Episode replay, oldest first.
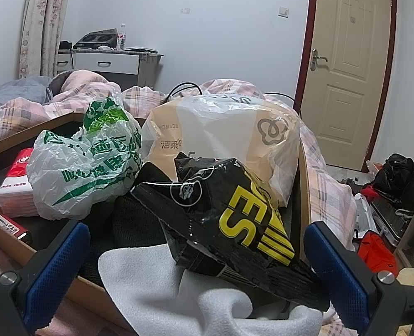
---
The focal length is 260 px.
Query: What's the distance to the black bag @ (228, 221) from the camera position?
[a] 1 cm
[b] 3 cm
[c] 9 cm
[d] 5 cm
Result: c
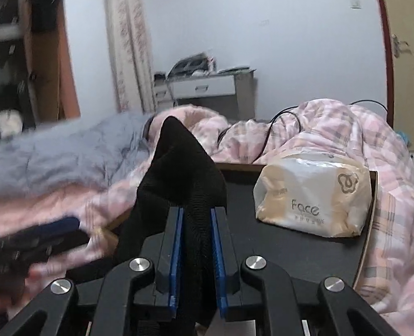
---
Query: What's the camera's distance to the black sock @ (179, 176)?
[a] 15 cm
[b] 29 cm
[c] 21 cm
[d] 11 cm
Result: a
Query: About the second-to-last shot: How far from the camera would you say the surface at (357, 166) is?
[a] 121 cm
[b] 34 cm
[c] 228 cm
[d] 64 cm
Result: c
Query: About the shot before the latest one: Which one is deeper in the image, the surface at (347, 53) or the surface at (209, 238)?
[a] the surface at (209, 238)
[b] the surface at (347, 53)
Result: b
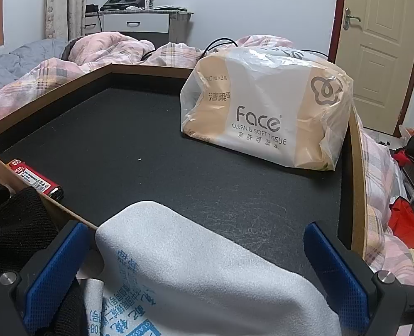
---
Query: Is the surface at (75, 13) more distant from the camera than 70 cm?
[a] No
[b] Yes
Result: b
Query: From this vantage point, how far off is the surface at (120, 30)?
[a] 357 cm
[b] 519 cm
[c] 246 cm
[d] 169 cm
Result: d
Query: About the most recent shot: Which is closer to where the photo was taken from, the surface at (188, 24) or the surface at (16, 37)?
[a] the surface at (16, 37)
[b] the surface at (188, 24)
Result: a
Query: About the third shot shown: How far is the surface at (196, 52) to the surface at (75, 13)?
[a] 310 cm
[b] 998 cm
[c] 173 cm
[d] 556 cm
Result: c
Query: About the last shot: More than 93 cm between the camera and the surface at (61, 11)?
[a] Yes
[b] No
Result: a
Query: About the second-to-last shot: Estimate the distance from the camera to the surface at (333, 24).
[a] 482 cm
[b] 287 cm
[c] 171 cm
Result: c
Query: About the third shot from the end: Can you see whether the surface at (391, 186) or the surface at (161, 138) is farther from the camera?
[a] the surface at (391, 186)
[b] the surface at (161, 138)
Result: a
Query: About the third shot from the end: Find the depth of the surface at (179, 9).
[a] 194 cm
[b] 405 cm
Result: a
